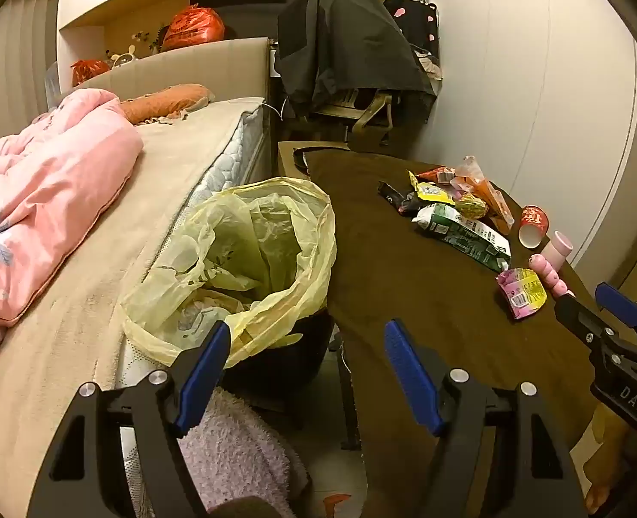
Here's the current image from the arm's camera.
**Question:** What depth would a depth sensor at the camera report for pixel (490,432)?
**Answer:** ~0.160 meters

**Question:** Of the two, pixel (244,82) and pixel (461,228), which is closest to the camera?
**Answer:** Pixel (461,228)

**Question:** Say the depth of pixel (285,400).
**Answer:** ~0.435 meters

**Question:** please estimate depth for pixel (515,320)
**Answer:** ~0.251 meters

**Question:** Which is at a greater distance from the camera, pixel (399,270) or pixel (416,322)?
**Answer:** Pixel (399,270)

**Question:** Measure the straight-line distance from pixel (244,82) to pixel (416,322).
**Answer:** ~1.303 meters

